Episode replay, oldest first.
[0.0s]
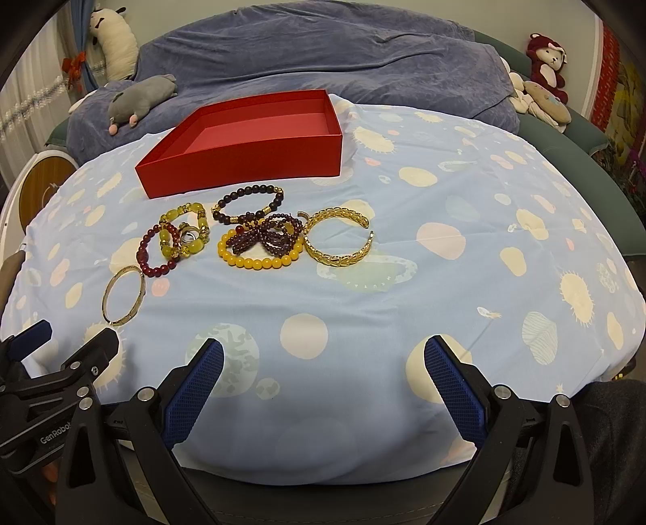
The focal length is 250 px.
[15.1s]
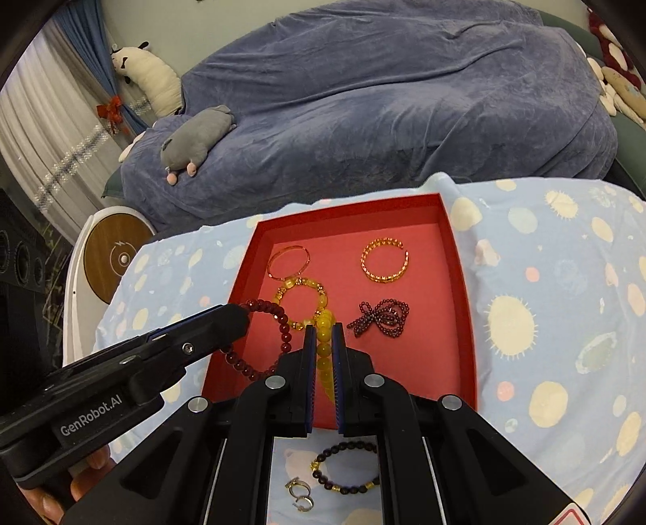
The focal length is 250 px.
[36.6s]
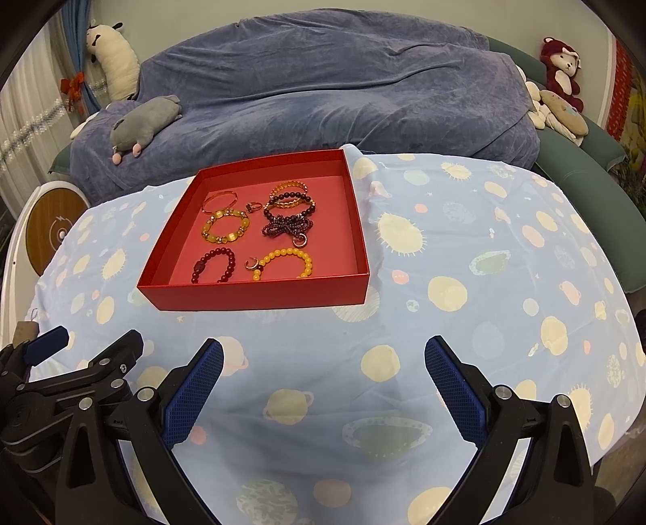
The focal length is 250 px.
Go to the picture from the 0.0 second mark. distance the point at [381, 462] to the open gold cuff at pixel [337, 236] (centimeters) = 16.5
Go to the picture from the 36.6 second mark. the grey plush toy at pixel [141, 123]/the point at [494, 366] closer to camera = point at [494, 366]
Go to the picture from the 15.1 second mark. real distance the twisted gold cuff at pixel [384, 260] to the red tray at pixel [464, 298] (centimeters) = 11.7
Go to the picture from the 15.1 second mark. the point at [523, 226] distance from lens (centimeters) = 24.3
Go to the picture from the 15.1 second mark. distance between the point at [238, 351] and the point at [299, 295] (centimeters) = 9.8
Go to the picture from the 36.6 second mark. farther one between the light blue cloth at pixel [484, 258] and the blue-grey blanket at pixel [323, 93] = blue-grey blanket
